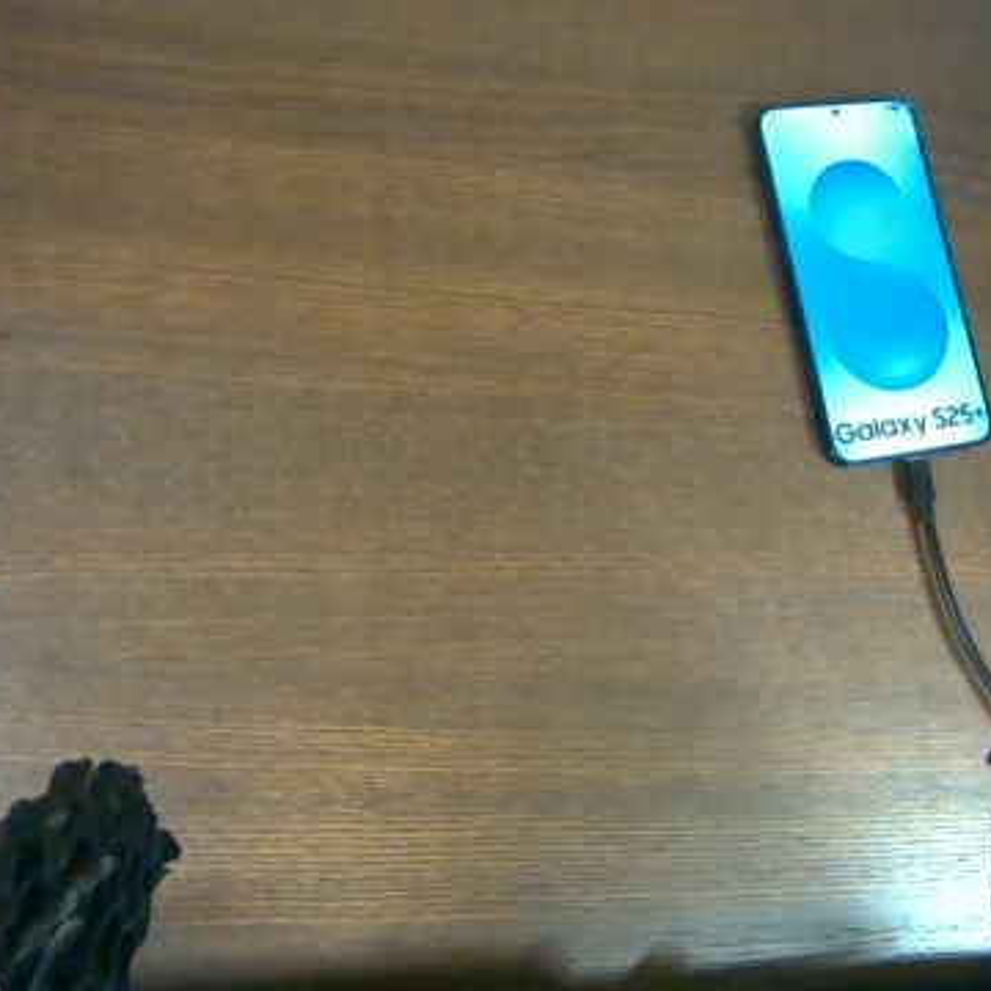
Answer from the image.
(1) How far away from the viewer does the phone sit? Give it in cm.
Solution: Its depth is about 37.3 cm.
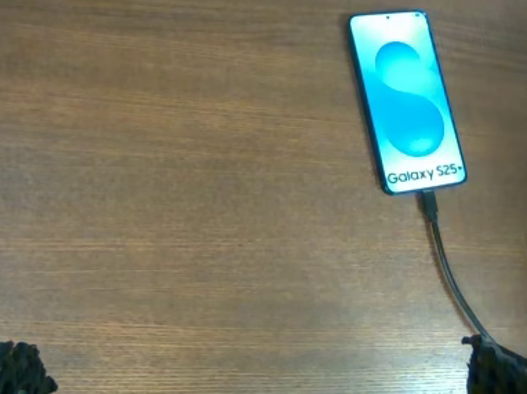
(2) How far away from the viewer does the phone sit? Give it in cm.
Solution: Its depth is about 36.8 cm.
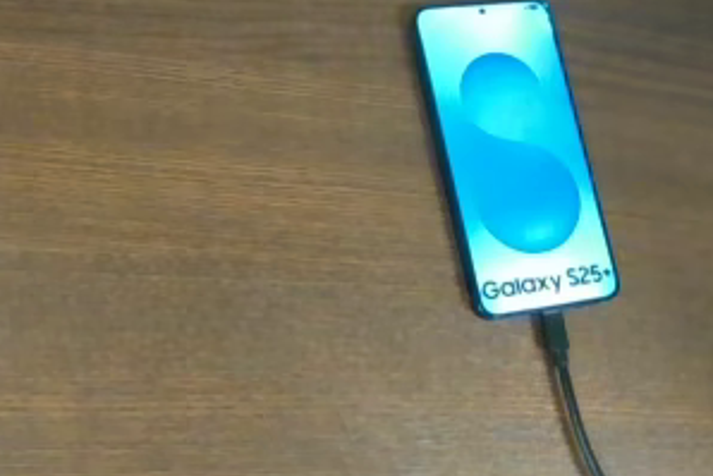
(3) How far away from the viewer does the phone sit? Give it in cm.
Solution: Its depth is about 36.9 cm.
